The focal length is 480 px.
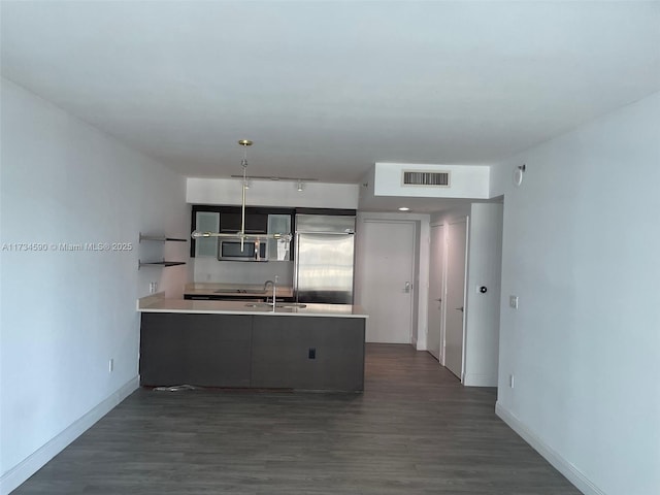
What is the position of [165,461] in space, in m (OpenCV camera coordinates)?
(-1.14, 1.48, 3.36)

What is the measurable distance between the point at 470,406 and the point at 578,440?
5.37 feet

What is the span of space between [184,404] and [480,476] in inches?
107

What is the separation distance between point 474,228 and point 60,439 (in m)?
4.39

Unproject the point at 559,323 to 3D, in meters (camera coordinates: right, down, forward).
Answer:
(1.64, 0.54, 3.47)

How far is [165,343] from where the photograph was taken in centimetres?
512

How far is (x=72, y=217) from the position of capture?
354 centimetres

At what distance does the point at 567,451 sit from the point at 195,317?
11.9ft

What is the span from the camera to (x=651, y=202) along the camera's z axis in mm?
2574

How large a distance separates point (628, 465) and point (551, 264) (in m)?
1.45

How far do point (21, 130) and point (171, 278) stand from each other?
345cm

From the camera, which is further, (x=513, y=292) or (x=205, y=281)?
(x=205, y=281)

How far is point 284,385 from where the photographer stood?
17.0 ft

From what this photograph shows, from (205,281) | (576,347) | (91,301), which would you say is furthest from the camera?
(205,281)

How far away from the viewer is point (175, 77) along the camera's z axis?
2.54 m

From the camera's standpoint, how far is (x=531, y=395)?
3.89m

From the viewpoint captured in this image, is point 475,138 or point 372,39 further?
point 475,138

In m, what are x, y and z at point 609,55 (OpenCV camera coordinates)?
(1.21, -0.83, 2.09)

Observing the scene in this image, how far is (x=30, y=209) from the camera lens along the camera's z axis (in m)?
2.98

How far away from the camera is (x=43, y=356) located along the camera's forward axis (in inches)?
126

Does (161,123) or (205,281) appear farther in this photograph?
(205,281)

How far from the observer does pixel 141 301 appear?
5047 millimetres

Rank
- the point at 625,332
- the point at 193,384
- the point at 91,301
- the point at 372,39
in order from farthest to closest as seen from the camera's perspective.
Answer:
the point at 193,384
the point at 91,301
the point at 625,332
the point at 372,39
